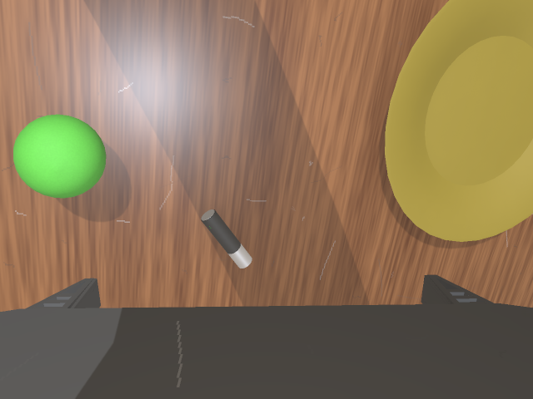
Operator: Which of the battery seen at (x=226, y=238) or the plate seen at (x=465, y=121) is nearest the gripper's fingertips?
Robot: The battery — that one's closer.
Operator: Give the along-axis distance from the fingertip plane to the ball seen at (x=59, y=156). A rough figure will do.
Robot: I'd say 6cm.
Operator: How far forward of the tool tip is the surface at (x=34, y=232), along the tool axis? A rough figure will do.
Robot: About 9cm.
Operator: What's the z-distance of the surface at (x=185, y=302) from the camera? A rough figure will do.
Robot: It's 27cm away.
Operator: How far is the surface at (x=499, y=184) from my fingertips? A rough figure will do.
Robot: Around 26cm, I'd say.
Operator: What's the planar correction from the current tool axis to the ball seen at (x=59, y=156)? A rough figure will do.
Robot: Shift it 9cm to the left and 3cm up.
